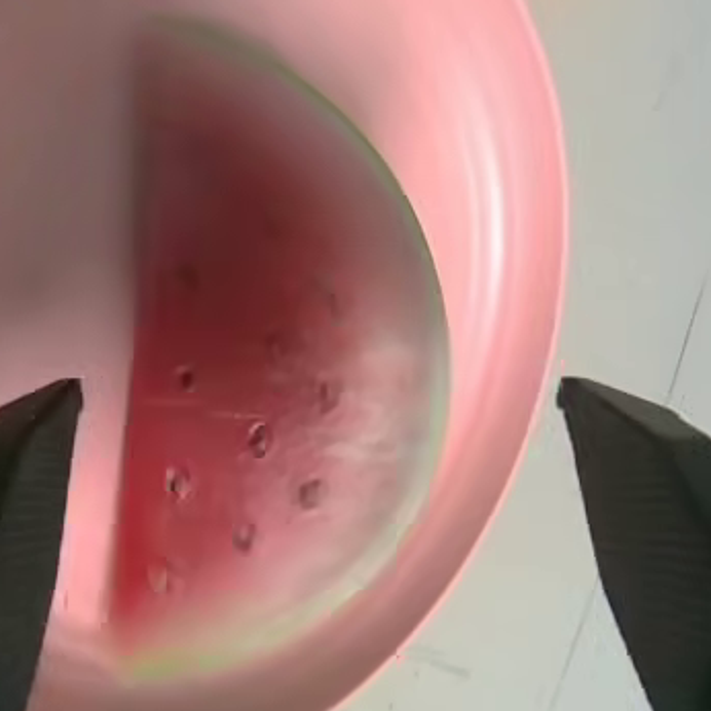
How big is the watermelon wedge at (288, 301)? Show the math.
Real size ≈ 12.8 cm
Endpoints: (271, 646), (299, 80)
Size in pixels = √((299 - 271)² + (646 - 80)²) = 567 px
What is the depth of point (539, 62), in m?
0.211
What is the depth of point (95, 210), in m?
0.158
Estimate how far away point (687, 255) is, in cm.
32.2
